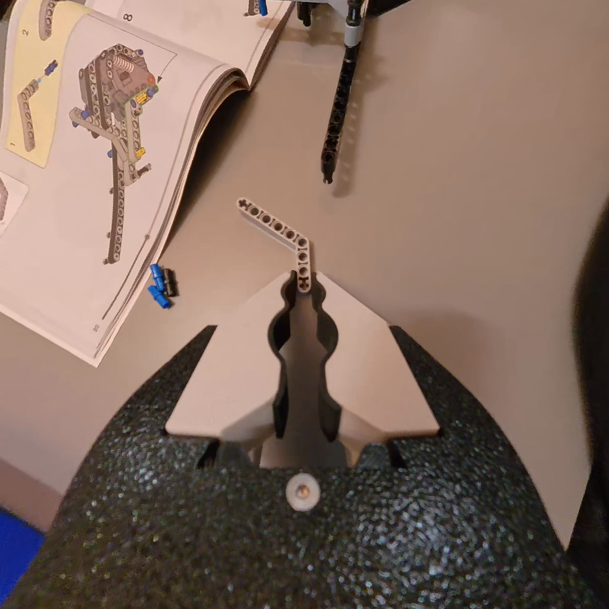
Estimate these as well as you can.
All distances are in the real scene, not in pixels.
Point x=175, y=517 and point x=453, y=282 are 152 millimeters apart.
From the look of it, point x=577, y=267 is 145 millimeters from the camera.
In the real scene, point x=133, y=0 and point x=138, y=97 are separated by 96 millimeters, point to point.
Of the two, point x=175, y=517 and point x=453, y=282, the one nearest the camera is point x=175, y=517.
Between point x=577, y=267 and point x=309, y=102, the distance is 177 millimeters.
